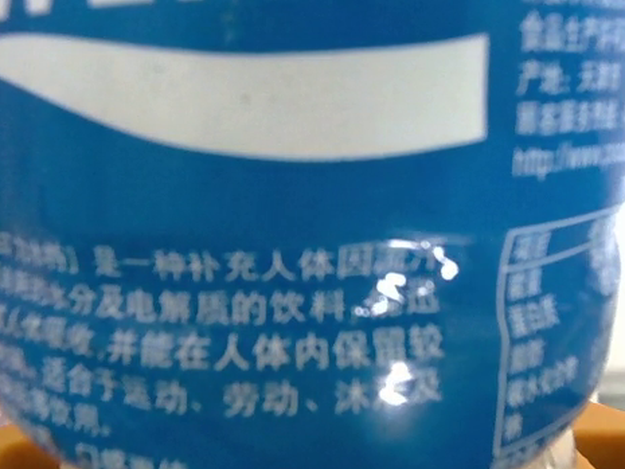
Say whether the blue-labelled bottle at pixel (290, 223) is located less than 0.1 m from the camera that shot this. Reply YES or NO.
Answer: YES.
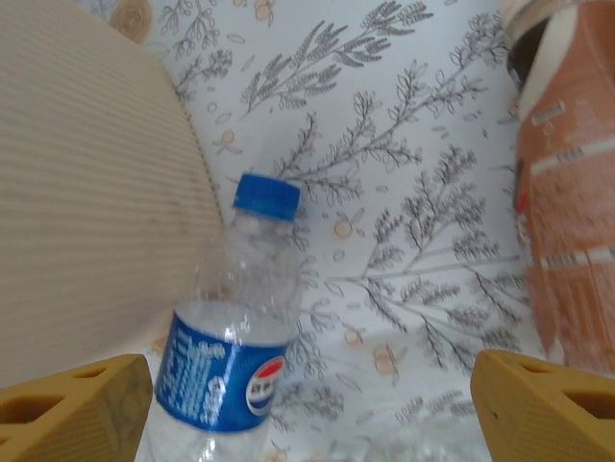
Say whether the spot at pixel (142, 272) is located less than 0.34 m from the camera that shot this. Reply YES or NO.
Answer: YES.
